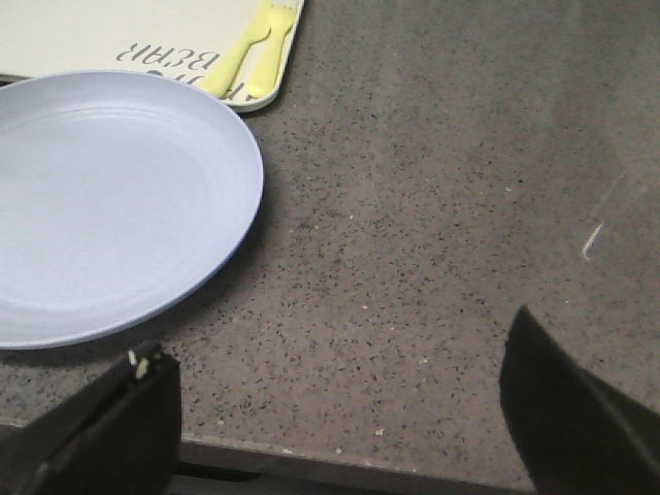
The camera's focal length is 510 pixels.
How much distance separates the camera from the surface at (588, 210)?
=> 14.3 inches.
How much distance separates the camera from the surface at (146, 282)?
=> 11.6 inches.
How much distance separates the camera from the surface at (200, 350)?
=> 10.9 inches.
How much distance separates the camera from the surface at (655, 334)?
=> 11.9 inches.
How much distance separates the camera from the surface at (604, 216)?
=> 14.3 inches.
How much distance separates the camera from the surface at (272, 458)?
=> 9.7 inches.
